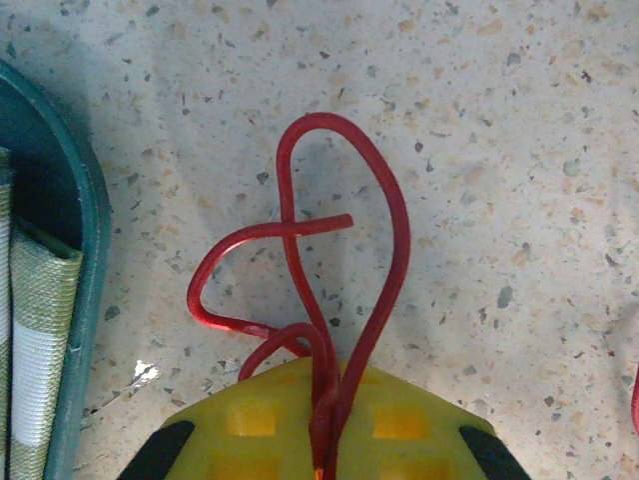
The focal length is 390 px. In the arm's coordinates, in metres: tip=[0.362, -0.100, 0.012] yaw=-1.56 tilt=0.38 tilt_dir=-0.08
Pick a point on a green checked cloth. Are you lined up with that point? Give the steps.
Green checked cloth: at (45, 267)
Where the gripper would land: (324, 377)
Offset right in the picture ≈ -0.053 m
Offset up in the picture ≈ 0.031 m
Picture right, in the arm's axes = (cos(yaw), sin(yaw)) = (cos(-1.56), sin(-1.56)) = (0.011, -1.000)
Picture up, in the arm's axes = (-sin(yaw), cos(yaw)) = (1.000, 0.011)
Move = offset right · picture right + offset up · picture up = -0.053 · (0.011, -1.000) + 0.031 · (1.000, 0.011) = (0.030, 0.053) m
Goal = tip + move = (0.362, -0.100) + (0.030, 0.053) = (0.392, -0.047) m
Distance to move = √(0.030² + 0.053²) = 0.061 m
Lined up (within 0.02 m)? 0.061 ≥ 0.02, so no
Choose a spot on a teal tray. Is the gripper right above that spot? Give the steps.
Teal tray: at (61, 195)
Where the gripper would land: (324, 377)
Offset right in the picture ≈ -0.059 m
Offset up in the picture ≈ 0.045 m
Picture right, in the arm's axes = (cos(yaw), sin(yaw)) = (cos(-1.56), sin(-1.56)) = (0.011, -1.000)
Picture up, in the arm's axes = (-sin(yaw), cos(yaw)) = (1.000, 0.011)
Move = offset right · picture right + offset up · picture up = -0.059 · (0.011, -1.000) + 0.045 · (1.000, 0.011) = (0.044, 0.059) m
Goal = tip + move = (0.362, -0.100) + (0.044, 0.059) = (0.406, -0.041) m
Distance to move = √(0.044² + 0.059²) = 0.074 m
Lined up (within 0.02 m)? 0.074 ≥ 0.02, so no
